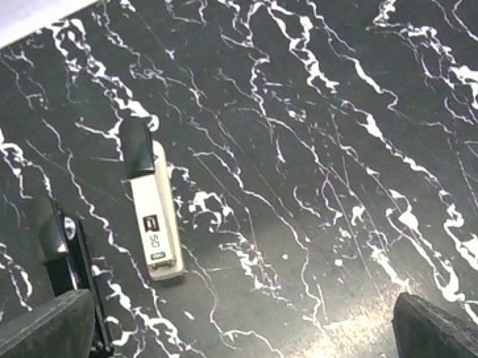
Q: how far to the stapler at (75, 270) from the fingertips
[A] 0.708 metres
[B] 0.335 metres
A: [B] 0.335 metres
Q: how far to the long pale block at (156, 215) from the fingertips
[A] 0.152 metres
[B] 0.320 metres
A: [B] 0.320 metres
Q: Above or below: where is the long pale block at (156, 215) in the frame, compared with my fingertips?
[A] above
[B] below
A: [A] above
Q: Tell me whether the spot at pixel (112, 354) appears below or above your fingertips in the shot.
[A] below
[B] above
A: [A] below
